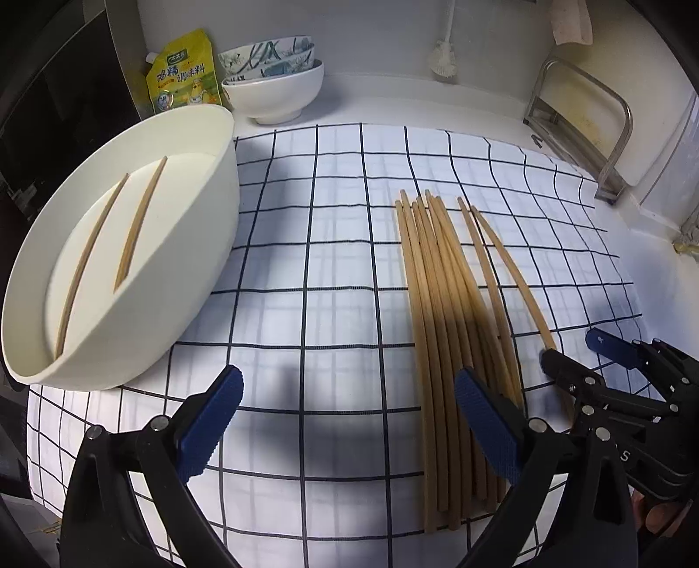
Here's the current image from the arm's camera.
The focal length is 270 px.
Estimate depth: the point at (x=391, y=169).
~23.6 cm

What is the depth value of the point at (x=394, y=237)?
~19.7 cm

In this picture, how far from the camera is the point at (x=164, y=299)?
~11.2 cm

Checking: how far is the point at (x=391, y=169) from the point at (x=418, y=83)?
~24.4 cm

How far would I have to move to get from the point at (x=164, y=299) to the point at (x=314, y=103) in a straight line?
~37.0 cm

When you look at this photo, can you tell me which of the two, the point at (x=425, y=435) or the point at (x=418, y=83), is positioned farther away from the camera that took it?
The point at (x=418, y=83)

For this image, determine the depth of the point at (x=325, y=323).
~16.3 cm

